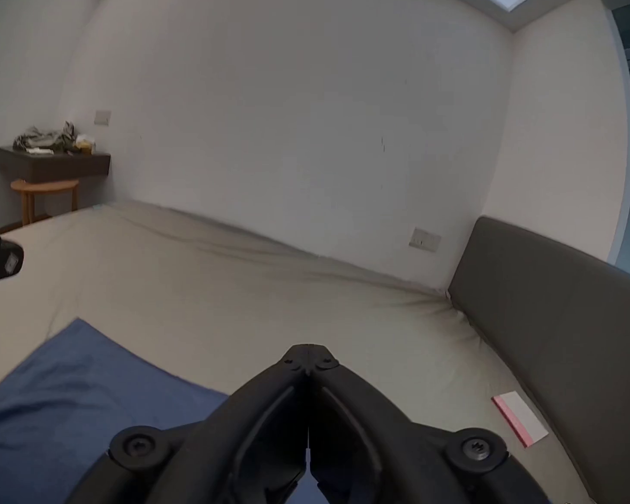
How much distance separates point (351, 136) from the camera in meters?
1.114

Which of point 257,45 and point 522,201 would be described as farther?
point 257,45

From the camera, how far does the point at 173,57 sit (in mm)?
969

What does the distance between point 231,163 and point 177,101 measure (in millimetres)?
523

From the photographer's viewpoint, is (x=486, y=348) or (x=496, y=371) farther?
(x=486, y=348)

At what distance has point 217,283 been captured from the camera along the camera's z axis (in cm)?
74.1

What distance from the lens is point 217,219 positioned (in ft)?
4.138

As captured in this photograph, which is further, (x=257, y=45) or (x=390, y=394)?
(x=257, y=45)

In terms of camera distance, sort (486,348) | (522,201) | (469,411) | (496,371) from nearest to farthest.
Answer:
1. (469,411)
2. (496,371)
3. (486,348)
4. (522,201)

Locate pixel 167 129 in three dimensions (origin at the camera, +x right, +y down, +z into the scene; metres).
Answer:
(-0.837, -0.690, 1.113)

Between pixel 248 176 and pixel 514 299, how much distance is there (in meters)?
1.357

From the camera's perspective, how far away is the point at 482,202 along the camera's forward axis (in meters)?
1.177

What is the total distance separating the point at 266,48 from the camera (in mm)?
975

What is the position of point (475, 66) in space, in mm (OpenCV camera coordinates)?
(939, -1060, 936)

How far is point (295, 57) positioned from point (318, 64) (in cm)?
13.0

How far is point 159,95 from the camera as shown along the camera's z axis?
1045 mm

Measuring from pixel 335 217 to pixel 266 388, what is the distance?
3.901ft

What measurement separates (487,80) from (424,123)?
56.5 cm

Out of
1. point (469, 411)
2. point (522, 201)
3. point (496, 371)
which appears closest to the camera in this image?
point (469, 411)

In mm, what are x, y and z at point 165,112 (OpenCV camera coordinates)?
(-856, -794, 1080)

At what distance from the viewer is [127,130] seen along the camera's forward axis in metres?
1.105

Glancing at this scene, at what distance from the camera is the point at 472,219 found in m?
1.210

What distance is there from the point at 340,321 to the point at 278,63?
4.065 feet
